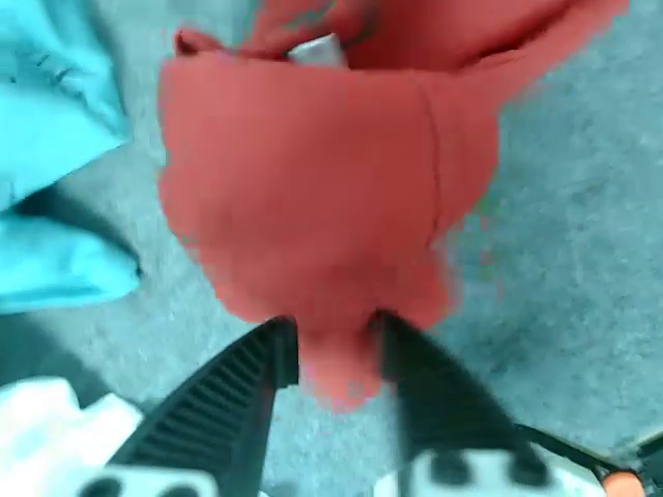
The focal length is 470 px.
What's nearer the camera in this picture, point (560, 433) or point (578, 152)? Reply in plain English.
Closer: point (578, 152)
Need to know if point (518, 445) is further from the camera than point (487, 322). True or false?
false
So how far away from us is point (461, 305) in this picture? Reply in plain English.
Maybe 23.2 centimeters.
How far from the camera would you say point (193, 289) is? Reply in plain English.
Its depth is about 24.5 centimeters.
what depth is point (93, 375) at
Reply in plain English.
Depth: 26.3 centimeters.
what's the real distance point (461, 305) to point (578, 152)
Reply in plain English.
Best guess: 8.6 centimeters.
